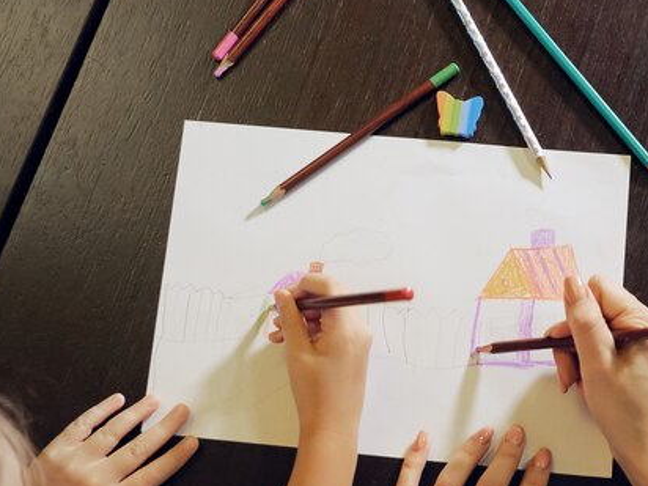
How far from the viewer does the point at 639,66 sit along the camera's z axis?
0.65m

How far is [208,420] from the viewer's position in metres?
0.64

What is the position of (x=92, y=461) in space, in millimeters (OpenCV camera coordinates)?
(-202, 190, 640)

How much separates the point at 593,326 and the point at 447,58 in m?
0.28

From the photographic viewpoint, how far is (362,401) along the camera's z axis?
0.63 meters

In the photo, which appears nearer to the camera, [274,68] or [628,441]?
[628,441]

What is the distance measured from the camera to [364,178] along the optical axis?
2.18 ft

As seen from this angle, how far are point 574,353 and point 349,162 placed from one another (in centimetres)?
26

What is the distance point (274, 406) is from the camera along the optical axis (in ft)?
2.10

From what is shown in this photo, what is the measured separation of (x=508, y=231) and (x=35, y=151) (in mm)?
441

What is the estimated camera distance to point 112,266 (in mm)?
669

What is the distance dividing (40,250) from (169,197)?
126 millimetres

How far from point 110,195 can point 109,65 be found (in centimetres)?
12

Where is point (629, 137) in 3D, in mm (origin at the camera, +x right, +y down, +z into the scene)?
(270, -93, 636)

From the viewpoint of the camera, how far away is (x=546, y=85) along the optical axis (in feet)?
2.16

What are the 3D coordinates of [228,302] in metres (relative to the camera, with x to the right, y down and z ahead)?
(-0.09, 0.05, 0.66)

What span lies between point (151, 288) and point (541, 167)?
0.37 m

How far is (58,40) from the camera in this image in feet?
2.30

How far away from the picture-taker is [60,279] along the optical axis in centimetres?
67
